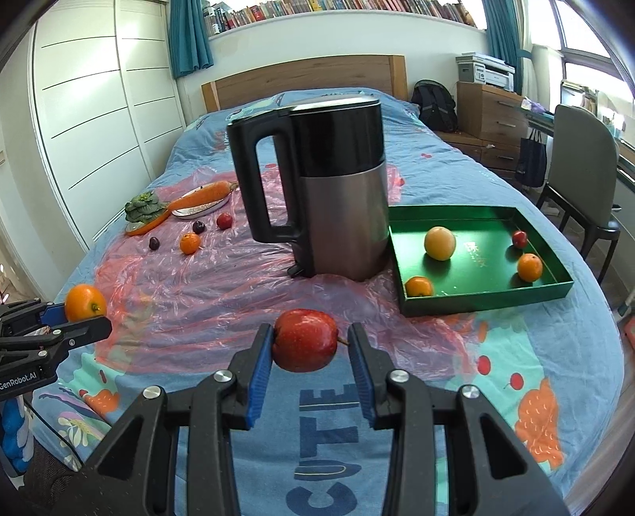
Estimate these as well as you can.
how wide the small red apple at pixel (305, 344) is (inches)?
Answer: 1.1 in
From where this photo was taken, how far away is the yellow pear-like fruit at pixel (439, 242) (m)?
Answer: 0.312 m
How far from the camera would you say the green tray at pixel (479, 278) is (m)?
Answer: 0.288 m
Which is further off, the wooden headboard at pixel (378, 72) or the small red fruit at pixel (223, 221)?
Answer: The wooden headboard
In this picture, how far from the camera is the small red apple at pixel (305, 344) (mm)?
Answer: 100 mm
